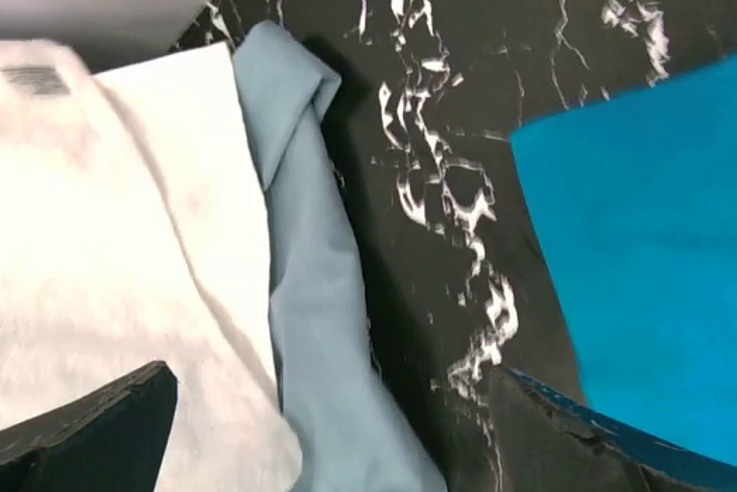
Question: How far forward, along the gripper's axis, is the teal cloth at (654, 188) from the tips of the jaws? Answer in a sentence.
Answer: I'd say 3.7 inches.

Question: By how much, and which way, is the teal cloth at (654, 188) off to the side of the gripper? Tell me briefly.
Answer: Roughly 5.0 inches to the right.

